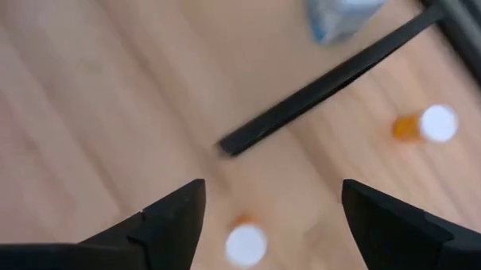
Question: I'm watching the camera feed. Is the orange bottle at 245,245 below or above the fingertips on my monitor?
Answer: below

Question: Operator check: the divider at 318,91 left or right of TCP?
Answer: right

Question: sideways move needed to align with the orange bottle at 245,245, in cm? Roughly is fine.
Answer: left: 2

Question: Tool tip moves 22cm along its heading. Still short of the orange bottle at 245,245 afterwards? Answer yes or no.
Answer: no

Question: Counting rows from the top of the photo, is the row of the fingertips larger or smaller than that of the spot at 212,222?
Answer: smaller

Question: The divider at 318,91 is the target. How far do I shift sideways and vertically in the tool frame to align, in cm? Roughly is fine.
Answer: right: 4 / up: 3

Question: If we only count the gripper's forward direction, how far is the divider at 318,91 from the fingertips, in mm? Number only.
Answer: 90

